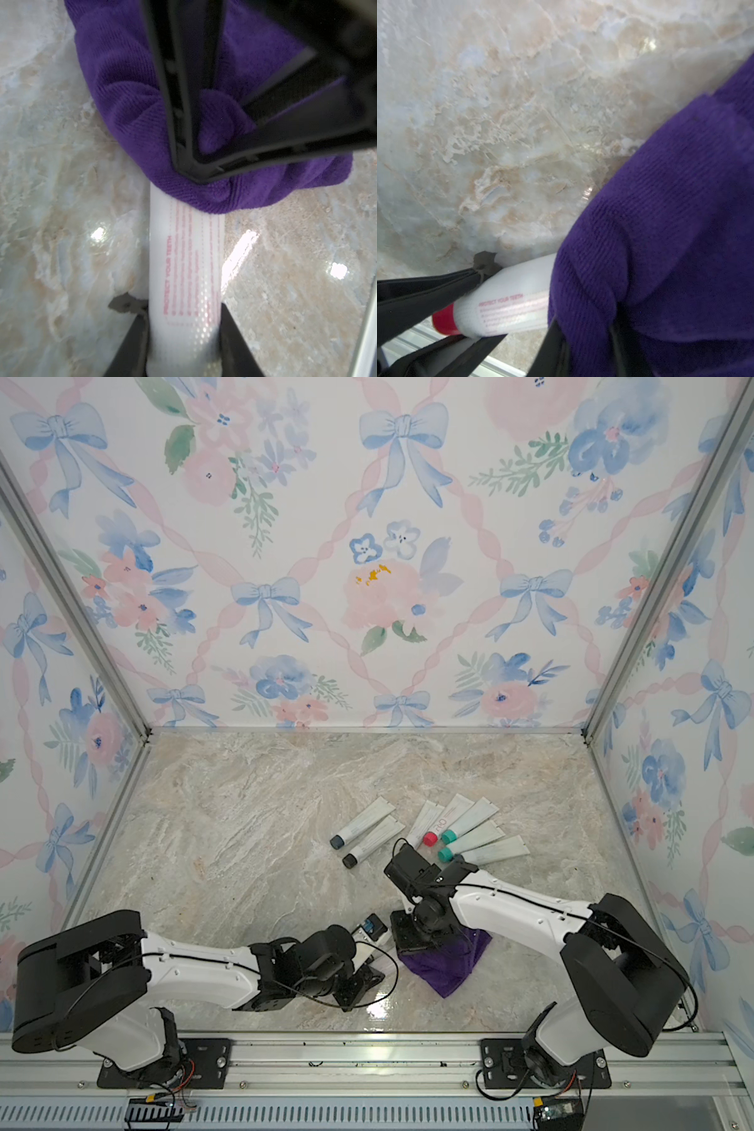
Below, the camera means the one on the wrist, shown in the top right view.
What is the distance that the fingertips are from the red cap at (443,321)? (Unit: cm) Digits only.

10

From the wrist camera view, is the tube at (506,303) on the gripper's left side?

Yes

